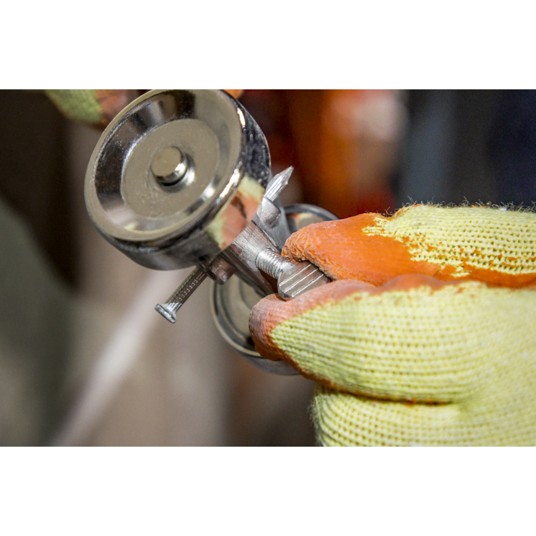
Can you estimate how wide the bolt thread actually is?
8mm

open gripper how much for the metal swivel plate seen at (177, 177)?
56mm

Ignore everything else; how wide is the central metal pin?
11mm

